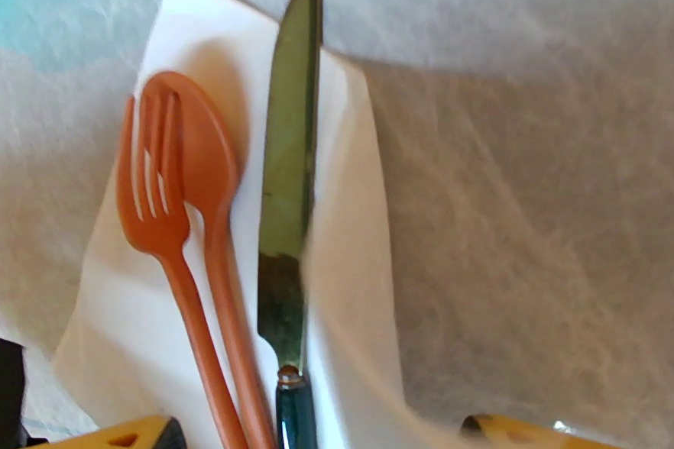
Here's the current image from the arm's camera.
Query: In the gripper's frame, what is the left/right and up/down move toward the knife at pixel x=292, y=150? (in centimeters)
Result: 0.7 to the left, 2.9 up
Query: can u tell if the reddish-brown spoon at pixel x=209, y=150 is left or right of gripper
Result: left
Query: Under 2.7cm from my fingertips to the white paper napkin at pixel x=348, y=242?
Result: no
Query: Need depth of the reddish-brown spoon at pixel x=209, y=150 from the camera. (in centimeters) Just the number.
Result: 14.7
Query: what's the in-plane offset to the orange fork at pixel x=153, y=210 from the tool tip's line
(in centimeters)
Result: 5.0 to the left, 0.5 up
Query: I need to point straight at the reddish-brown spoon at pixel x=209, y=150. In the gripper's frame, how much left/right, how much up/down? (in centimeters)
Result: 3.2 to the left, 2.3 up
